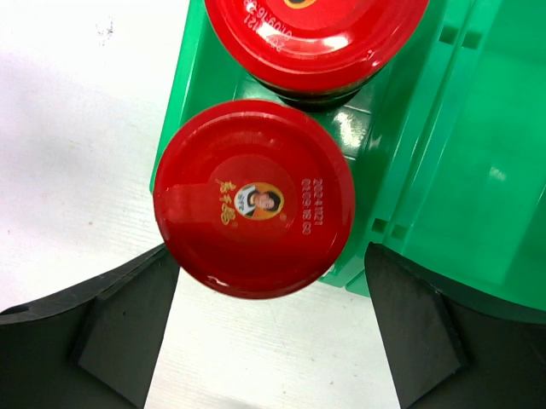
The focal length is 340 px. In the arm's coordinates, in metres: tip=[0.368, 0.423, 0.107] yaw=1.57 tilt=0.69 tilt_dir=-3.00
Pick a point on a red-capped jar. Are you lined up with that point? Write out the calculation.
Red-capped jar: at (254, 198)
Going straight down, the gripper lands at: (270, 250)
Gap right in the picture: about 0.001 m
Gap up in the picture: about 0.030 m
Picture right, in the arm's axes = (cos(yaw), sin(yaw)) = (cos(1.57), sin(1.57)) = (0.001, 1.000)
Picture up, in the arm's axes = (-sin(yaw), cos(yaw)) = (-1.000, 0.001)
Move = gap right * picture right + gap up * picture up = 0.001 * (0.001, 1.000) + 0.030 * (-1.000, 0.001) = (-0.030, 0.001) m
New position = tip + move = (0.368, 0.423) + (-0.030, 0.001) = (0.338, 0.424) m
Length of the move = sqrt((-0.030)^2 + 0.001^2) = 0.030 m
Lined up (within 0.02 m)? 0.030 >= 0.02, so no
